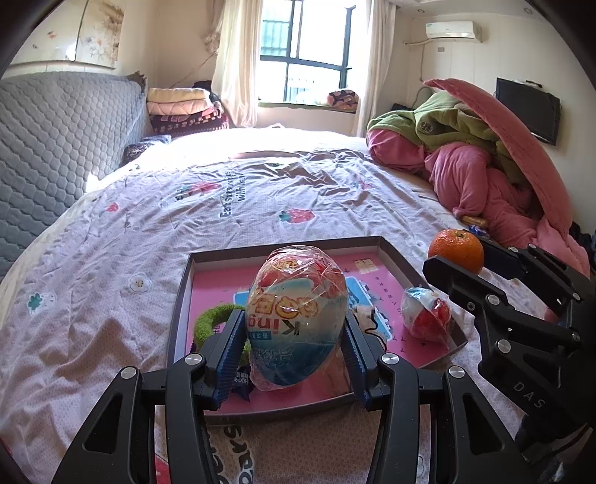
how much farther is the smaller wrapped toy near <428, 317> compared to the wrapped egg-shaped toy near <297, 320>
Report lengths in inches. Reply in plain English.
4.2 inches, approximately.
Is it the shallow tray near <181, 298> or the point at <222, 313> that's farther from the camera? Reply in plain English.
Looks like the shallow tray near <181, 298>.
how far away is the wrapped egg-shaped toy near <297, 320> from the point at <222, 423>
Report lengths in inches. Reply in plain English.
Estimated: 5.6 inches.
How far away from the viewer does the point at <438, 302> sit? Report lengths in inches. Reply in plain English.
Somewhere near 8.2 inches.
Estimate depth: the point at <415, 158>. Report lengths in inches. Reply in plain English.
Close to 31.3 inches.
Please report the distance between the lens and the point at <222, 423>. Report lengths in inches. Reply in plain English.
Roughly 5.9 inches from the viewpoint.
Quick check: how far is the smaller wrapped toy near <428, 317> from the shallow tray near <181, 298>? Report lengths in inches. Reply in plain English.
About 10.9 inches.
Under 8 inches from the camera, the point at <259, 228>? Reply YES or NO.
NO
